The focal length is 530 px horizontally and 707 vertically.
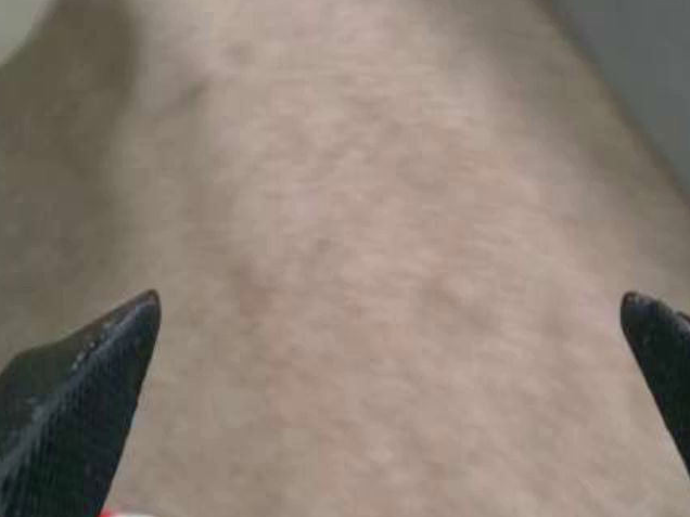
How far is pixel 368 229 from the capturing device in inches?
14.08

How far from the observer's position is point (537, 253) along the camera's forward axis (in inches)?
13.96

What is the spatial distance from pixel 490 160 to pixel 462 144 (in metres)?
0.02

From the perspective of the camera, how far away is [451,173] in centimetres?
36.6

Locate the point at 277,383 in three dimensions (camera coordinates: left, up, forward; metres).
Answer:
(0.044, -0.061, 0.341)

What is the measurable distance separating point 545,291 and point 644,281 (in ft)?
0.23

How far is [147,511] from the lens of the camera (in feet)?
1.05

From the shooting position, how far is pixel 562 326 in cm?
34.4

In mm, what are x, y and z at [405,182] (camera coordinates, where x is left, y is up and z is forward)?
(-41, 39, 364)

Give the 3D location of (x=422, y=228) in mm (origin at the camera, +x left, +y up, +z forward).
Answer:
(-52, 15, 358)

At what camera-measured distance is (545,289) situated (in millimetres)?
349

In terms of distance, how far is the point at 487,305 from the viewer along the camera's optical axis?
1.139 ft

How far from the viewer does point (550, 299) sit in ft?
1.14

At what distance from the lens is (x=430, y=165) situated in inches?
14.45
